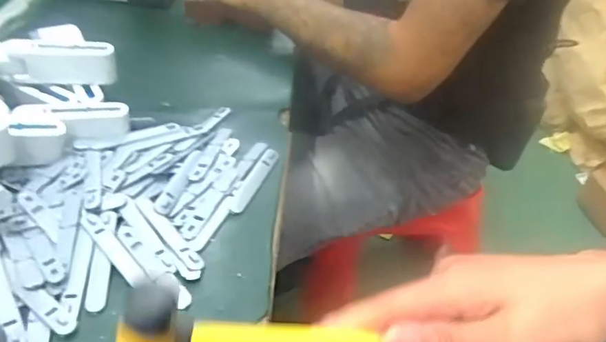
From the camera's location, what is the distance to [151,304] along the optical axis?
15.25 inches

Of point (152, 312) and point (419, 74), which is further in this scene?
point (419, 74)

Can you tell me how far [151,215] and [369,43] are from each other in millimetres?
325

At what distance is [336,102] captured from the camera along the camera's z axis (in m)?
0.928

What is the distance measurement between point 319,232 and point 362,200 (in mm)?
82

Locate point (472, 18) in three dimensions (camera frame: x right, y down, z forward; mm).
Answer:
(187, -168, 567)

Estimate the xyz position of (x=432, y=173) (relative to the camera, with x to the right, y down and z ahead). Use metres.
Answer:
(0.202, 0.004, 0.800)

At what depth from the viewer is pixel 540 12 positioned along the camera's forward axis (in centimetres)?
64.5

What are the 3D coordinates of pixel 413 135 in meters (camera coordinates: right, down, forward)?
(0.170, -0.054, 0.788)

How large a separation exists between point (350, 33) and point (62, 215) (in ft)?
1.237

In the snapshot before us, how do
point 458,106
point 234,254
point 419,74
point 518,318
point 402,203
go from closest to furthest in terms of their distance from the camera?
point 518,318, point 234,254, point 419,74, point 458,106, point 402,203

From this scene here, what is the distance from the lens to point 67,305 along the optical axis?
374 millimetres

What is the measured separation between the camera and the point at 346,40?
61.4 cm

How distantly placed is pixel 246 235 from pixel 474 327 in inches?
9.26

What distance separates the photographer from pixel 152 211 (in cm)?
44.8

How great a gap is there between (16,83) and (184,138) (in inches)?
7.02

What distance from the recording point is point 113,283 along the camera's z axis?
39.7 centimetres

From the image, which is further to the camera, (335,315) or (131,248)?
(131,248)

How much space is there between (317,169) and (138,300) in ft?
1.425

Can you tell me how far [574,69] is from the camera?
1667 millimetres

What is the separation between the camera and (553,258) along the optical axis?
0.946 ft

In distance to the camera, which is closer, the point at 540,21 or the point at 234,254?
the point at 234,254

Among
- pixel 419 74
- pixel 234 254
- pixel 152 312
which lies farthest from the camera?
pixel 419 74
